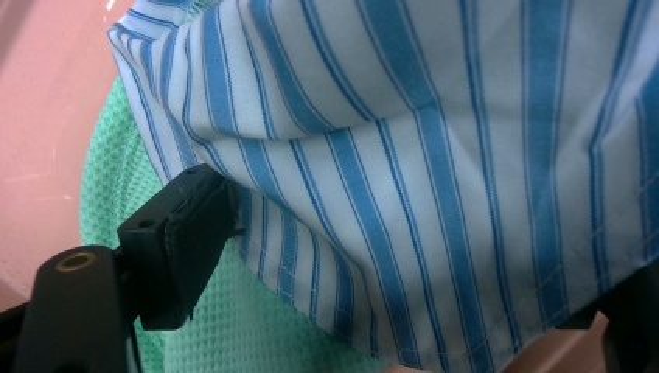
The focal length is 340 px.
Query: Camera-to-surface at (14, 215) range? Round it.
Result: 14 centimeters
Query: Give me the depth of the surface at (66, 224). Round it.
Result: 13 centimeters
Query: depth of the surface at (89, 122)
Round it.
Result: 12 centimeters
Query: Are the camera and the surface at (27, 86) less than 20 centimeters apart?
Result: yep
